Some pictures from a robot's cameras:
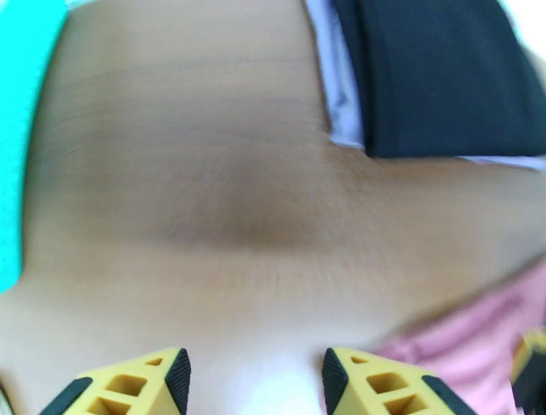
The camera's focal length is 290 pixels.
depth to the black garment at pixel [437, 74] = 123 mm
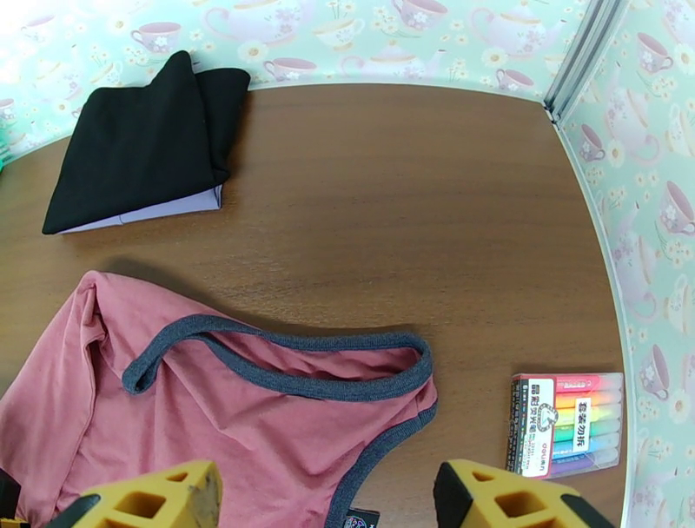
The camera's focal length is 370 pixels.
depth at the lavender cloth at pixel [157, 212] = 336 mm
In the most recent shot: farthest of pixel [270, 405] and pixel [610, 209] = pixel [610, 209]
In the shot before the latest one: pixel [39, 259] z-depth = 168 mm
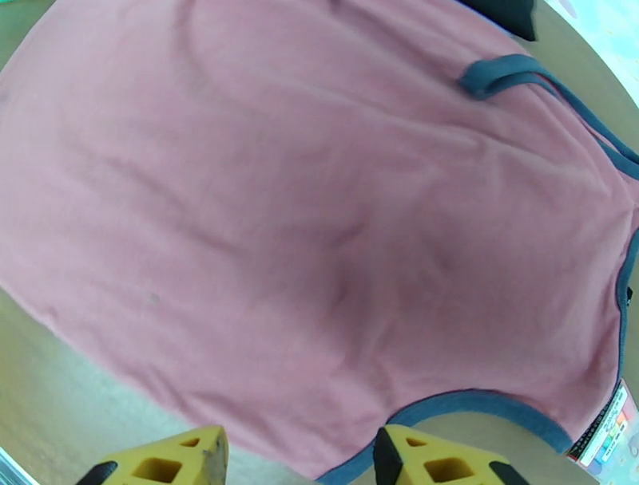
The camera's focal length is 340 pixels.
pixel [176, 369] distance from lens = 179 mm
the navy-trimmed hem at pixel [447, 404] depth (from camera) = 187 mm
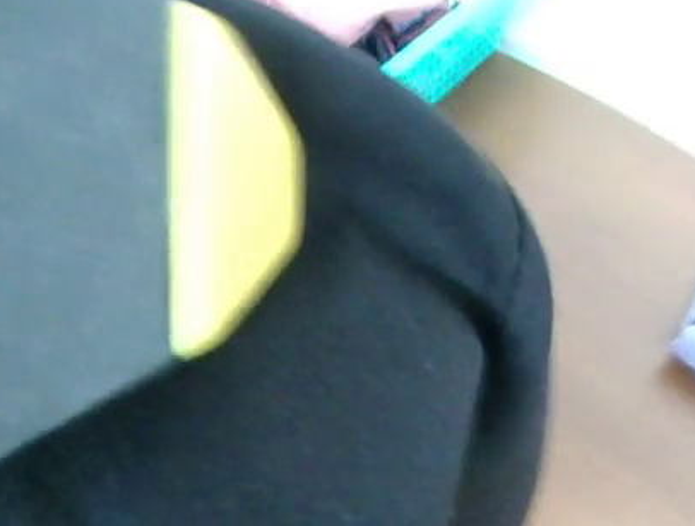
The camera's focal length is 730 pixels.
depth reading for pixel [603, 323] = 435 mm
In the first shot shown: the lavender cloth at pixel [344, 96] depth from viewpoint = 146 mm
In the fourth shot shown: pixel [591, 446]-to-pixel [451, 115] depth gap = 162 mm
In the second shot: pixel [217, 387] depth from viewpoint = 285 mm
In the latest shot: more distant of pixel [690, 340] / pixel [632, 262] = pixel [632, 262]
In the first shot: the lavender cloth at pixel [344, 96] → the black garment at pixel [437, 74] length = 60 mm
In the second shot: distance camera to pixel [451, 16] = 331 mm
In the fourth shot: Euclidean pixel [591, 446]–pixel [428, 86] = 273 mm
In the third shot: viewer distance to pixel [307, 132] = 182 mm
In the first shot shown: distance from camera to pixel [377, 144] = 126 mm
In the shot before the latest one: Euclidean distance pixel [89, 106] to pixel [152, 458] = 219 mm
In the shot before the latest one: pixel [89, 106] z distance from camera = 171 mm
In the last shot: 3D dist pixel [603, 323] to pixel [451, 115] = 207 mm
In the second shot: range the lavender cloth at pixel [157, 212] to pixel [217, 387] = 187 mm
